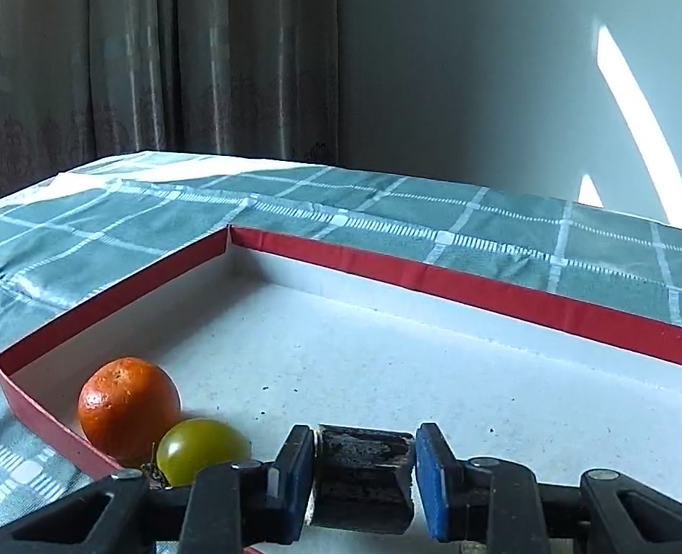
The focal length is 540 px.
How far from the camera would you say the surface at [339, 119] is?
133.2 cm
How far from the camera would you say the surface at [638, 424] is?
22.2 cm
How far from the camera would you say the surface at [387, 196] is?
52.4 cm
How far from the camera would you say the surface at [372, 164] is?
132.3 cm
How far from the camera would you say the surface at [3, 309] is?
32.2 cm
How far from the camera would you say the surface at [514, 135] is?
106.1 cm
